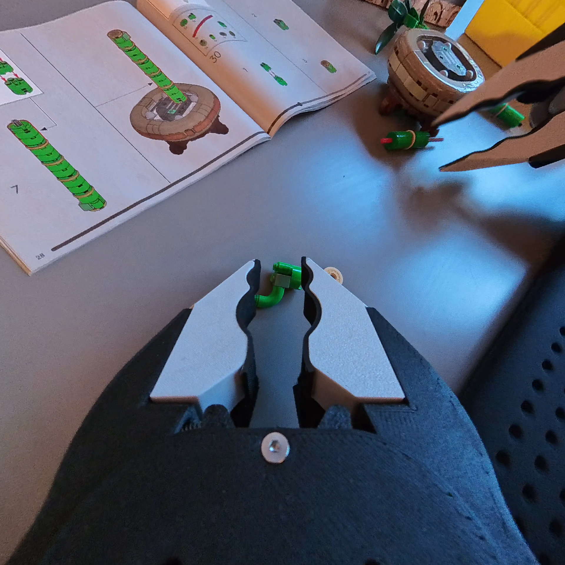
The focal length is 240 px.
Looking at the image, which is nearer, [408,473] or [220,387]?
[408,473]

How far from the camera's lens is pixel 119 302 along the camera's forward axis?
0.451 feet

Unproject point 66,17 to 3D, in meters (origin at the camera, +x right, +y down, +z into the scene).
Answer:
(-0.174, -0.214, 0.191)

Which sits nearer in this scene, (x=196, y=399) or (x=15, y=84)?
(x=196, y=399)

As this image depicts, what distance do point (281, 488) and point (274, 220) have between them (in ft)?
0.539

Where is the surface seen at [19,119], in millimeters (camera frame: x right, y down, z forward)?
(-174, -108, 157)

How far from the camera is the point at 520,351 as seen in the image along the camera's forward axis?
18.2cm

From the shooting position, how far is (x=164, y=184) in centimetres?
16.9

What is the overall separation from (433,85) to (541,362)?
9.94 inches

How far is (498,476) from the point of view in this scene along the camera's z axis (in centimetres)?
14.1

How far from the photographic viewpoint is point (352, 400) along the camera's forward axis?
0.207 feet

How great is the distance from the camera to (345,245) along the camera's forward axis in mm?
194

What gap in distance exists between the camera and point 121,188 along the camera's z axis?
15.9cm

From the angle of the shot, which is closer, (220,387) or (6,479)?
(220,387)

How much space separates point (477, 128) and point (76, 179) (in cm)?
44.3

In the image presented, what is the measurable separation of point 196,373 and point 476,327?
0.759 ft

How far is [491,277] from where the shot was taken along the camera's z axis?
227 millimetres

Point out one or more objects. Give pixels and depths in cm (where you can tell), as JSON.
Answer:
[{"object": "grey table", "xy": [305, 198], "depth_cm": 19.9}, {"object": "open booklet", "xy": [122, 122], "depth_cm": 17.6}, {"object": "cream disc", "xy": [334, 274]}, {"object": "yellow box", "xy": [504, 27], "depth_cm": 36.9}]
